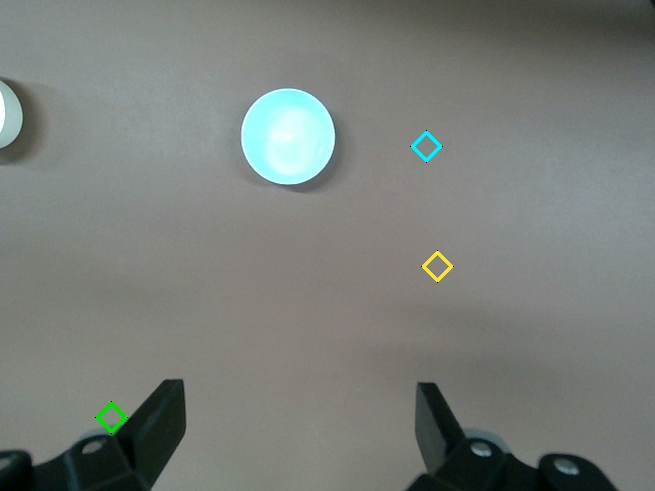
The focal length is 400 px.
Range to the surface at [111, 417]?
~23.4 inches

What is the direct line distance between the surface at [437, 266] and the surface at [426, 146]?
~6.6 inches

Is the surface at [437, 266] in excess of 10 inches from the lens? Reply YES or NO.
YES

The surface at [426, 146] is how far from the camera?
~21.3 inches

